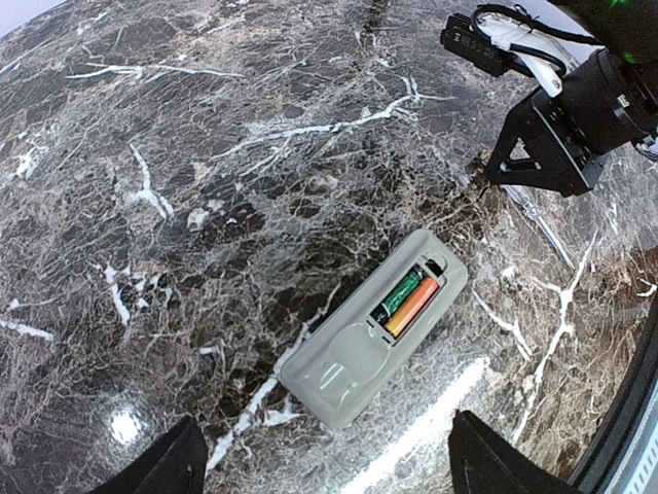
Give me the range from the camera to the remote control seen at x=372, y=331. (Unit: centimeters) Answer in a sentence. Seen from the camera, the remote control seen at x=372, y=331 lies at a depth of 18.6 cm.
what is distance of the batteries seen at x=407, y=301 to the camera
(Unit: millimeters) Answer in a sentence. From where the picture was taken, the batteries seen at x=407, y=301 is about 200 mm away.
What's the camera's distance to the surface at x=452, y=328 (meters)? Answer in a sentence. Looking through the camera, the surface at x=452, y=328 is about 0.219 m away.
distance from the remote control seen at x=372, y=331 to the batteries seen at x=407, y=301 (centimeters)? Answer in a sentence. The straight-line distance between the remote control seen at x=372, y=331 and the batteries seen at x=407, y=301 is 3.0 cm.
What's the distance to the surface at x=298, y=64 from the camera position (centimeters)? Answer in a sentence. The z-distance from the camera to the surface at x=298, y=64 is 27.8 cm.
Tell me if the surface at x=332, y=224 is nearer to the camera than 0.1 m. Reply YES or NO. NO
